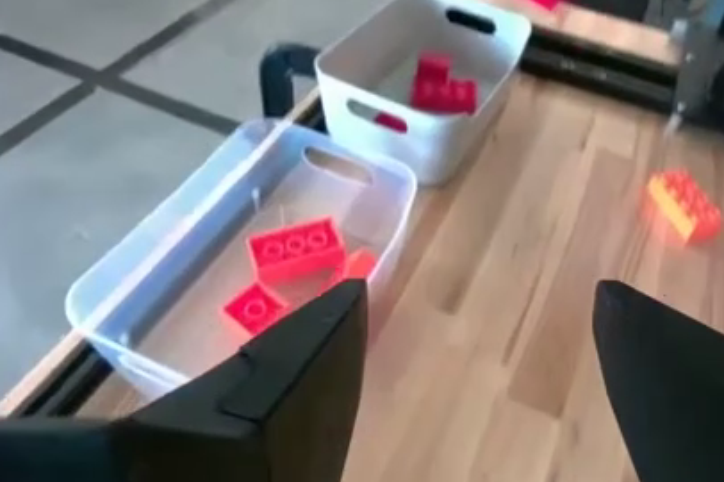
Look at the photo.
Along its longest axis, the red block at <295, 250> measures 0.065 m.
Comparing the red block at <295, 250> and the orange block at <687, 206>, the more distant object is the orange block.
